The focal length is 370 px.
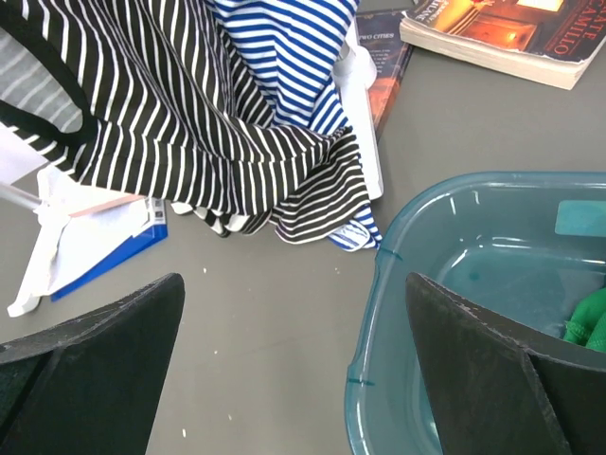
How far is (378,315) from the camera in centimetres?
28.1

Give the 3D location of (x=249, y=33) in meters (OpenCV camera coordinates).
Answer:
(-0.047, -0.172, 0.323)

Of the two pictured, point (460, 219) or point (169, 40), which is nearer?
point (169, 40)

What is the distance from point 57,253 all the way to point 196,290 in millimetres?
333

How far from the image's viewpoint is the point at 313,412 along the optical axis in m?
0.35

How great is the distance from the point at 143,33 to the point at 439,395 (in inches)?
11.28

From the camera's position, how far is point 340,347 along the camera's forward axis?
1.196 ft

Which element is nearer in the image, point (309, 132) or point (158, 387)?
point (158, 387)

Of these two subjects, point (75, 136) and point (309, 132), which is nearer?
point (75, 136)

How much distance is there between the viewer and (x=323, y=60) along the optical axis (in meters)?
0.34

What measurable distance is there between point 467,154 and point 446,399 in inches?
12.98

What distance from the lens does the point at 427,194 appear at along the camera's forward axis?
0.972 ft

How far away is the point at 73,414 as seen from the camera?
0.252 ft

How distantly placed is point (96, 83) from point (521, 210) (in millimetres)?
319

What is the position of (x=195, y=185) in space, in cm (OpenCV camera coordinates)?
(-8.3, -3.5, 28.6)

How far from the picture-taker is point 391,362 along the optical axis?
0.957ft

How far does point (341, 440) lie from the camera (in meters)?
0.33
